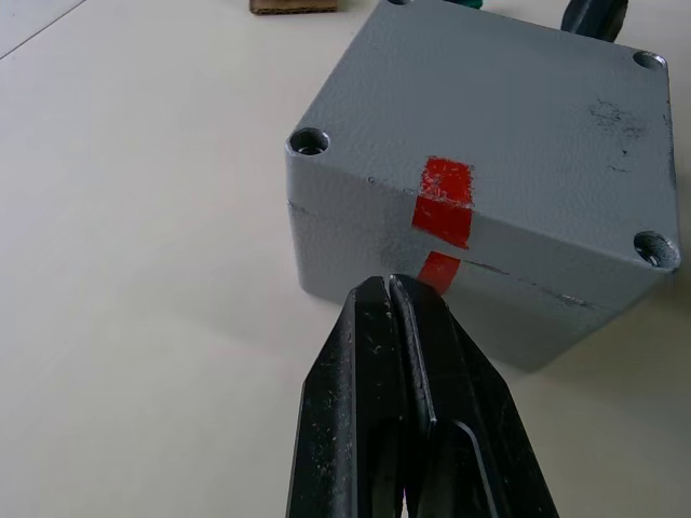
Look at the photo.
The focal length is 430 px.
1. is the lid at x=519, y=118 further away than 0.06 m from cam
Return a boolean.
true
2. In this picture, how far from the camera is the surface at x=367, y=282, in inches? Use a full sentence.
Along the camera's viewing axis, the surface at x=367, y=282 is 3.8 in out.
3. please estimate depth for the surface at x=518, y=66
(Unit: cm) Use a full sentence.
Measured from the camera, the surface at x=518, y=66 is 10.1 cm away.
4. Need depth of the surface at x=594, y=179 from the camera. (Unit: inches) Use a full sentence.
The camera sees the surface at x=594, y=179 at a depth of 3.3 in.
